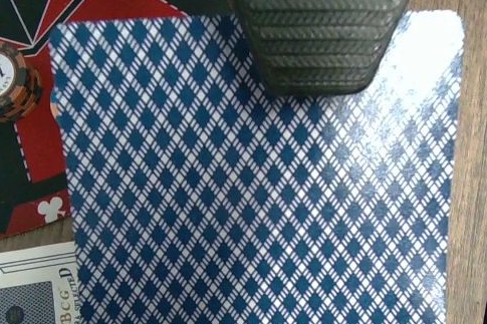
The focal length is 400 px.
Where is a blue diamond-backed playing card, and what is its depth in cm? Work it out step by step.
Location: (260, 232)
Endpoints: (73, 226), (447, 226)
Apparent size = 447 - 73 = 374 px
Actual size ~ 6.3 cm
Distance = focal length * actual size / apparent size = 400 * 6.3 / 374 = 6.7 cm
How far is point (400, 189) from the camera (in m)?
0.064
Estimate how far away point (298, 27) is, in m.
0.049
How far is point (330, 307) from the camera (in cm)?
6.6
